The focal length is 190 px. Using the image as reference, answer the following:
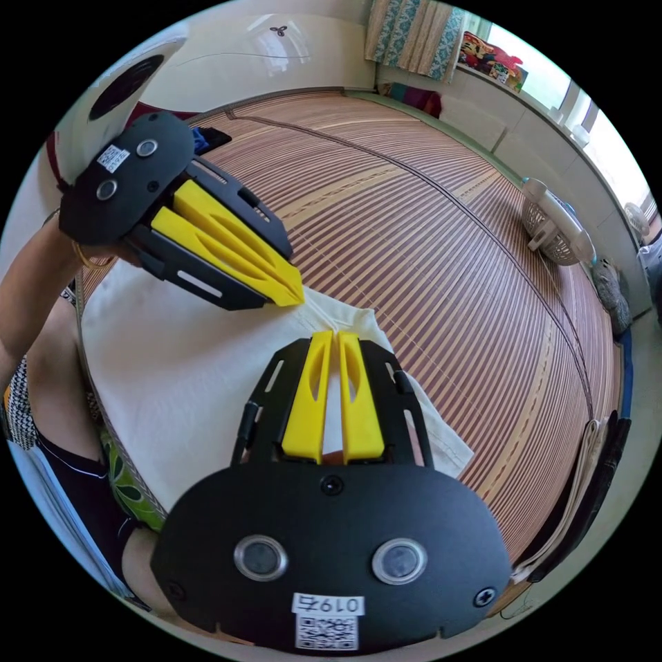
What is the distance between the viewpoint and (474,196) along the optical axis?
0.466m

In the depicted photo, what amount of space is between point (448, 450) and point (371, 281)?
0.286 m

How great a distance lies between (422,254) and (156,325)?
509mm

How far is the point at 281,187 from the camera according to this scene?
14.62 inches

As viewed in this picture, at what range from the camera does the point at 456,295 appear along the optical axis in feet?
1.054

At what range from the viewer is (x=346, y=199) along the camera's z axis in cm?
36.8

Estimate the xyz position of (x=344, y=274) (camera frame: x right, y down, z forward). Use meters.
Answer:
(0.023, -0.091, 0.308)

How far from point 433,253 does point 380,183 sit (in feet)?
0.785

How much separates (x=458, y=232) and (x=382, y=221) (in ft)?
0.680

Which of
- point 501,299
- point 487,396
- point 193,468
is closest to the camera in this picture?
point 193,468

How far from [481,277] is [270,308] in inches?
17.12

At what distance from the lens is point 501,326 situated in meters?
0.315

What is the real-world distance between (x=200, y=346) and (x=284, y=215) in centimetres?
28.5

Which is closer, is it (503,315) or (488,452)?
(488,452)

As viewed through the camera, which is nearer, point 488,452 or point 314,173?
point 488,452

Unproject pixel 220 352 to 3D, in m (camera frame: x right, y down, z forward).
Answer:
(-0.161, 0.030, 0.254)

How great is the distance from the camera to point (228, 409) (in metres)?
0.235

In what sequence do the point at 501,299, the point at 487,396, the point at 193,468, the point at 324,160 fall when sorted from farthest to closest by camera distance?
the point at 324,160 → the point at 501,299 → the point at 487,396 → the point at 193,468

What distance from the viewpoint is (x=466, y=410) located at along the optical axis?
0.854ft

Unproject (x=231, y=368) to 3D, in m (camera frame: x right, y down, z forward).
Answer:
(-0.141, 0.052, 0.250)

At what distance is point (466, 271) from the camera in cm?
34.4

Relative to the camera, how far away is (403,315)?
297 millimetres
